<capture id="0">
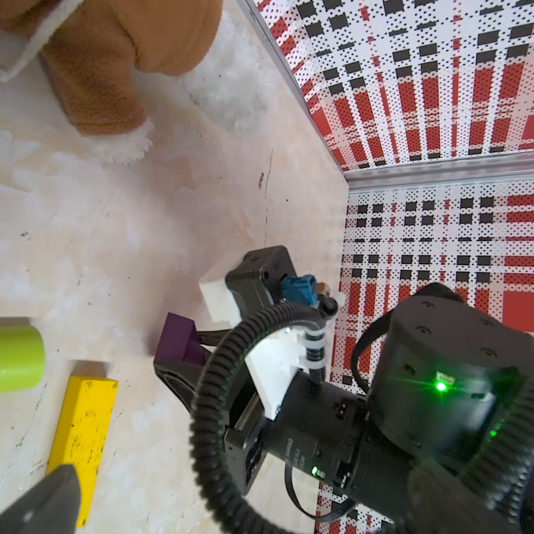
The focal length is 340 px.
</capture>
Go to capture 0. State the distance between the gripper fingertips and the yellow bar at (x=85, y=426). 0.165 m.
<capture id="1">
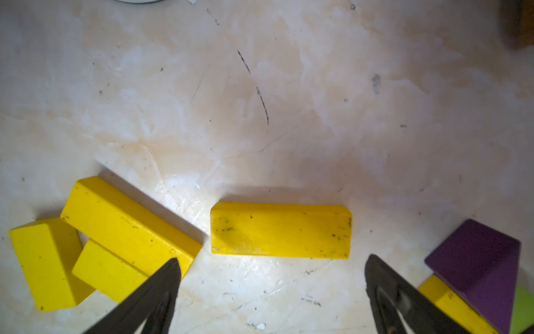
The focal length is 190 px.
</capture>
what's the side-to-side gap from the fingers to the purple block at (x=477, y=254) Right by 0.127 m.
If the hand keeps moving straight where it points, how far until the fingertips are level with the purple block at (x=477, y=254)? 0.018 m.
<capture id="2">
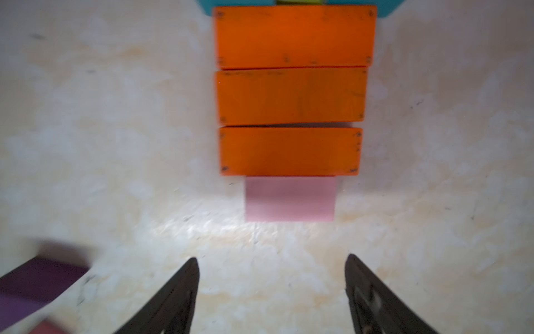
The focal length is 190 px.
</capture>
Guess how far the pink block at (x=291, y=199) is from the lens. 0.128 m.
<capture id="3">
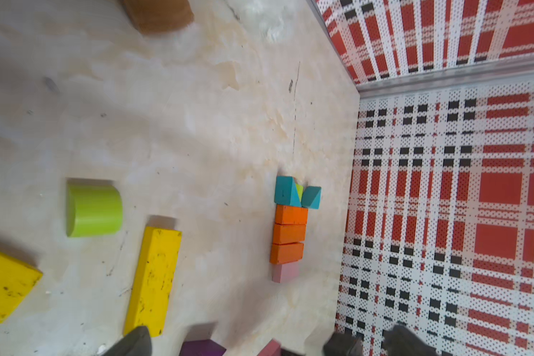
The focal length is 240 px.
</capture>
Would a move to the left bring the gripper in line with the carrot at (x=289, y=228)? No.
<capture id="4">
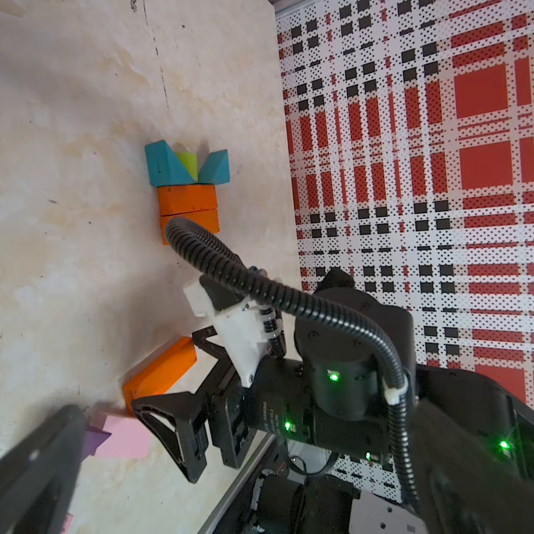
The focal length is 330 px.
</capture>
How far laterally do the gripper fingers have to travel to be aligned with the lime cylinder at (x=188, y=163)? Left by 0.064 m.
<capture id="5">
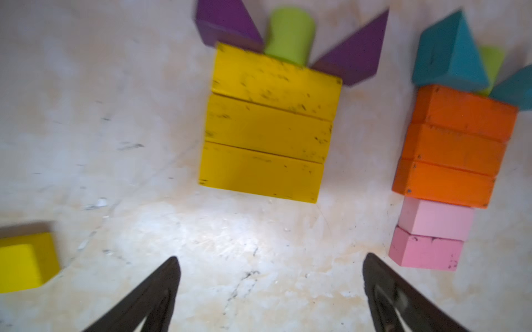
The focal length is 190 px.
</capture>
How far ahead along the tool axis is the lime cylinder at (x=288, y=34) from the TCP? 0.092 m.
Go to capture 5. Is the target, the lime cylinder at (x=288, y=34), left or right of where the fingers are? Right.
